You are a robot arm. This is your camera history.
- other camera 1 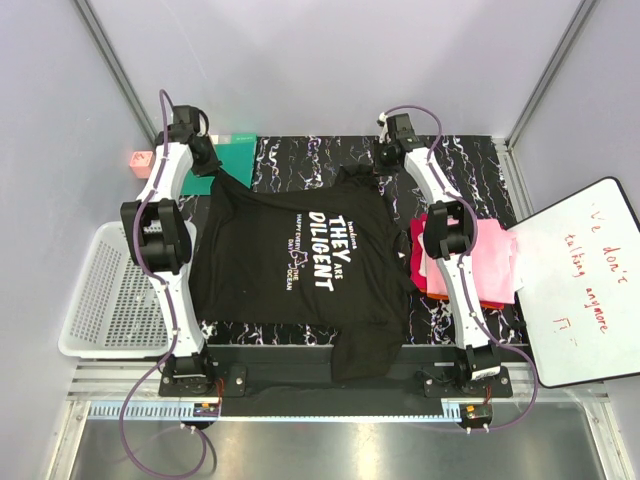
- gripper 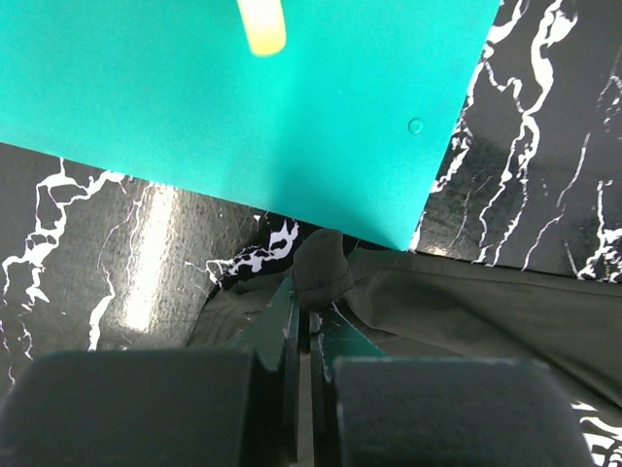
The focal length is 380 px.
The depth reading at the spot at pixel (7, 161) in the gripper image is 8.1 in.
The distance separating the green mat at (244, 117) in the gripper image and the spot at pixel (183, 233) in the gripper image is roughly 3.1 in.
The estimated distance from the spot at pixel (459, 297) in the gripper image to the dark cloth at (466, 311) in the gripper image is 0.7 in.
